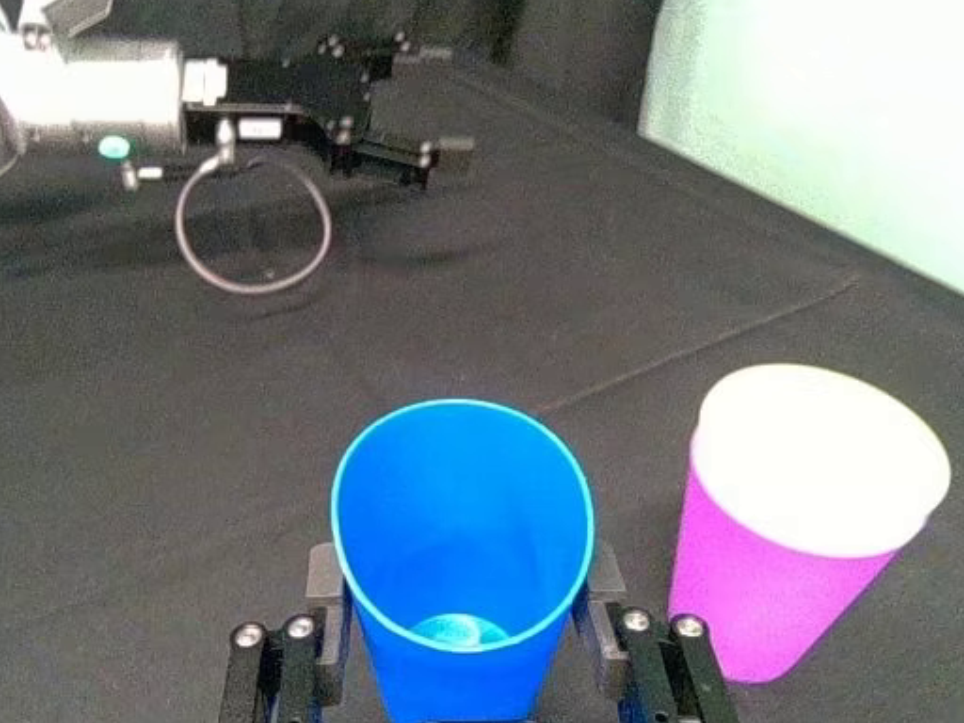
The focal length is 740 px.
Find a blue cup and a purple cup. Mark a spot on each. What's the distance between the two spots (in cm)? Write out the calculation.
Blue cup: at (464, 516), depth ≈ 20.5 cm
Purple cup: at (818, 477), depth ≈ 20.0 cm
Difference in the image plane ≈ 9.6 cm
Depth difference = 20.5 − 20.0 = 0.5 cm
Distance = √(difference in the image plane² + depth difference²) = √(9.6² + 0.5²) = 9.6 cm
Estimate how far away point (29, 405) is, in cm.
36.2
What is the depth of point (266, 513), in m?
0.309
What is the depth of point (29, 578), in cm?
28.3
